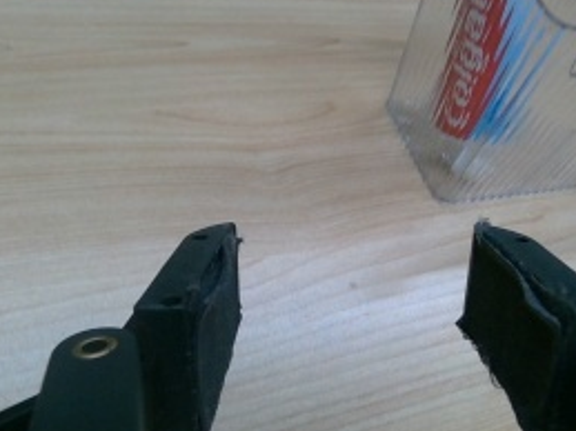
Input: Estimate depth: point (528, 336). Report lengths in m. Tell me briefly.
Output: From the viewpoint of this photo, point (528, 336) is 0.076m away.
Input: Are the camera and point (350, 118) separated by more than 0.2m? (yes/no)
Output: Yes
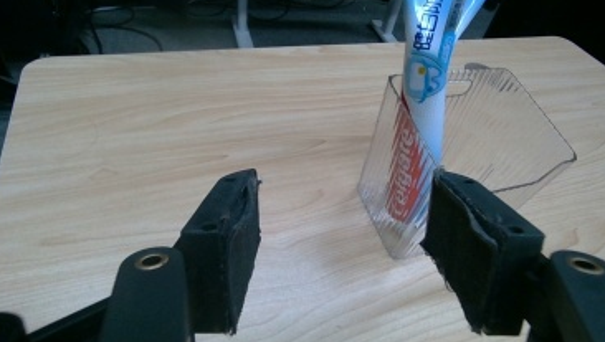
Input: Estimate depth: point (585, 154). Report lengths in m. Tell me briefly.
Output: From the viewpoint of this photo, point (585, 154) is 0.409m away.
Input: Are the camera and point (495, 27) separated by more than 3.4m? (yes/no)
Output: No
